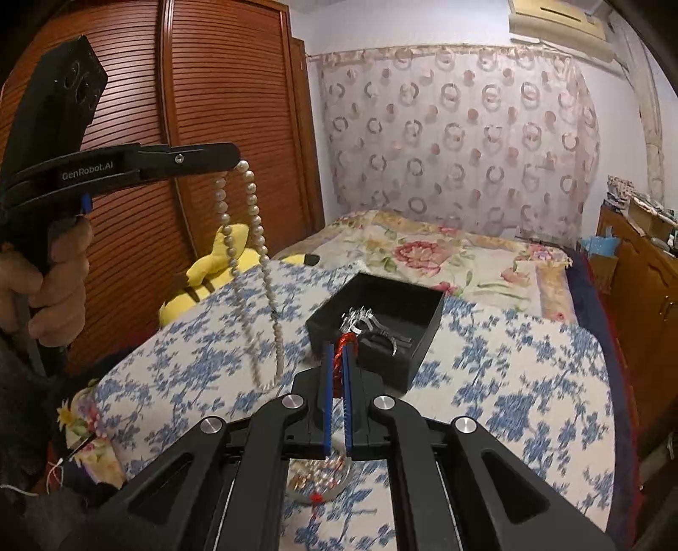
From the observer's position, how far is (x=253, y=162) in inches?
40.67

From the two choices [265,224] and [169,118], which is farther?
[265,224]

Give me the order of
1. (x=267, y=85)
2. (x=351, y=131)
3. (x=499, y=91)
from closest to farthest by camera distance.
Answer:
(x=267, y=85), (x=499, y=91), (x=351, y=131)

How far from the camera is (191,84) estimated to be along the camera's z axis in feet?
2.077

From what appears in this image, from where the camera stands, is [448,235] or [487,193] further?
[487,193]

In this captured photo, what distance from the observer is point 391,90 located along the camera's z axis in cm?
161.2

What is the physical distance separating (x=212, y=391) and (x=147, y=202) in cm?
77.0

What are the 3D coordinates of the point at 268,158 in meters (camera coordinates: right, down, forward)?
(-0.329, -0.604, 1.099)

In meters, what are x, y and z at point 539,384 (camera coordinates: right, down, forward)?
(0.239, 0.117, 0.225)

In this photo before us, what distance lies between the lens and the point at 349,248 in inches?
47.36

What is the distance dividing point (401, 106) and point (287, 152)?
1145 mm

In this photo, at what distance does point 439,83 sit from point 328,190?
1.417 metres

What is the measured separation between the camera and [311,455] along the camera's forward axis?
6.6 centimetres

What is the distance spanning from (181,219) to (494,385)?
1035 millimetres

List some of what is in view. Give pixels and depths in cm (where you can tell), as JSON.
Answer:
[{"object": "wooden wardrobe", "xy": [191, 106], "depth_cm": 67.8}, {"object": "red twisted cord", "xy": [339, 356]}, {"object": "pearl necklace", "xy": [262, 250]}, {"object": "small round dish", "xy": [322, 483], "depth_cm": 18.1}, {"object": "open box", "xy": [377, 326], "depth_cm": 35.1}]

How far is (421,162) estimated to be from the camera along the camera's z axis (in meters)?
1.830

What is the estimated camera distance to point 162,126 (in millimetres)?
634

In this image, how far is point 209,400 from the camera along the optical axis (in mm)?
268
